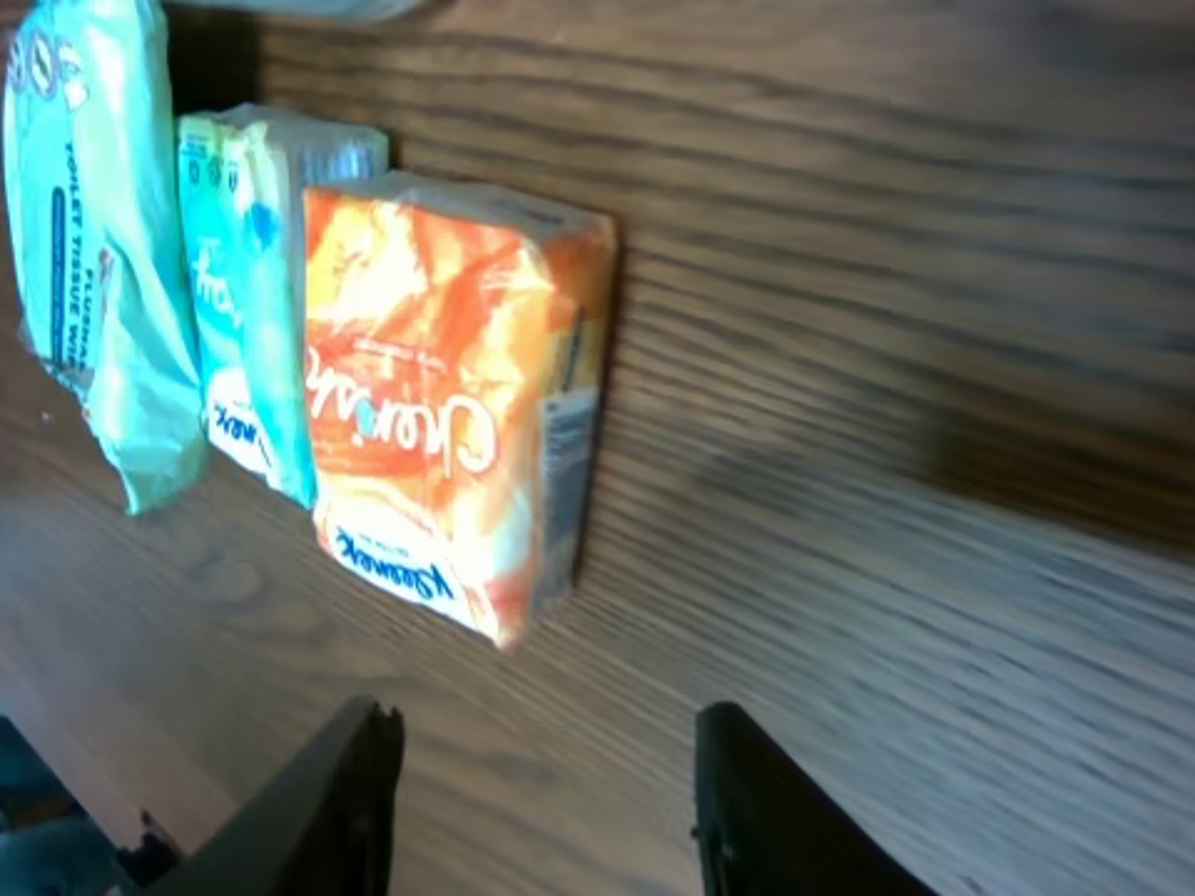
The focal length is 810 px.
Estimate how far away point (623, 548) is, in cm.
15.1
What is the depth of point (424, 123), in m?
0.152
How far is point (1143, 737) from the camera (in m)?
0.104
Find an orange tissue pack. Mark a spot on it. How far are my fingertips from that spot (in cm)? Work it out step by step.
Where the fingertips would meet: at (564, 740), depth ≈ 9.5 cm
Orange tissue pack: at (459, 270), depth ≈ 12.5 cm
Forward = object depth - fingertip depth = 12.5 - 9.5 = 3.0 cm
Right of the fingertips ≈ -1.6 cm
Down from the fingertips ≈ -6.2 cm
Total distance = √(forward² + right² + down²) = √(3.0² + (-1.6)² + (-6.2)²) = 7.1 cm
